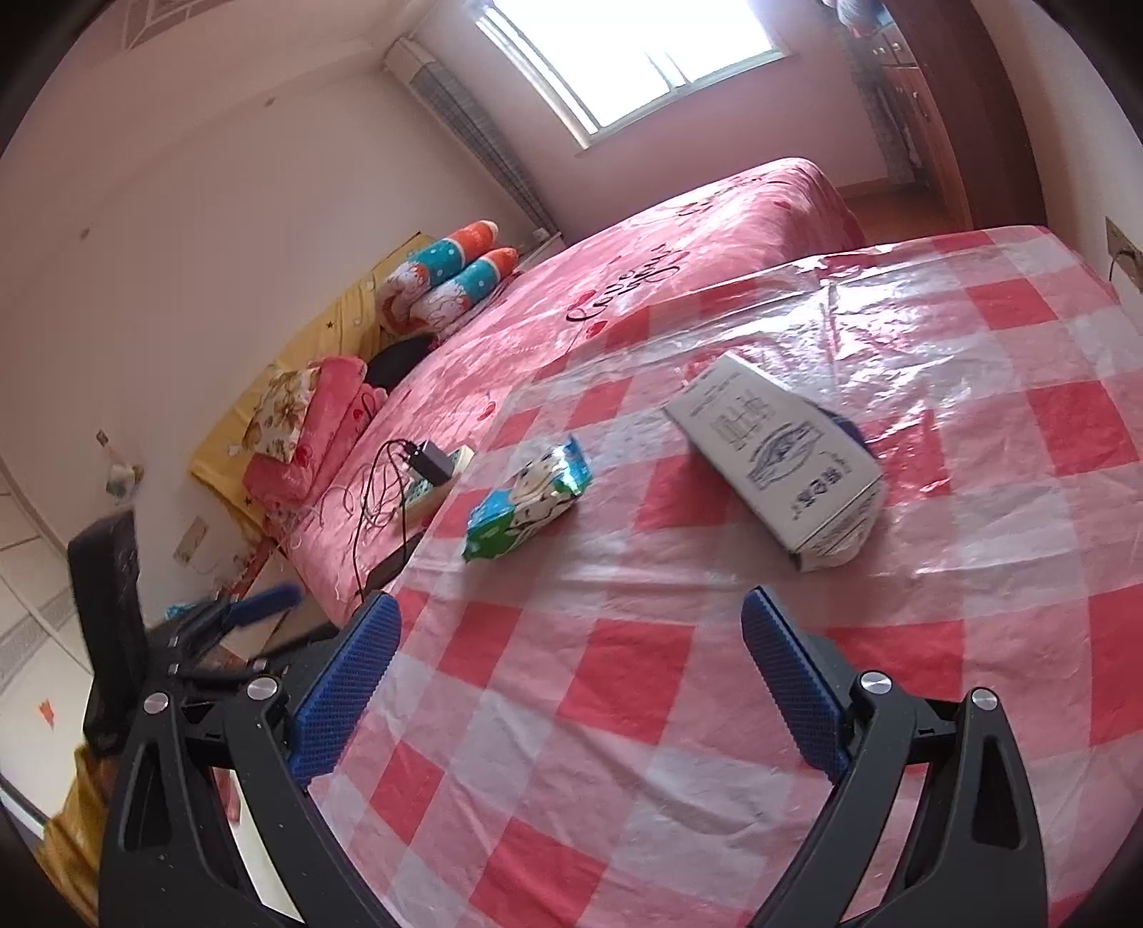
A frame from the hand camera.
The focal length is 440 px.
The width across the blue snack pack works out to 1.5 in.
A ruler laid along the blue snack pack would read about 4.1 in.
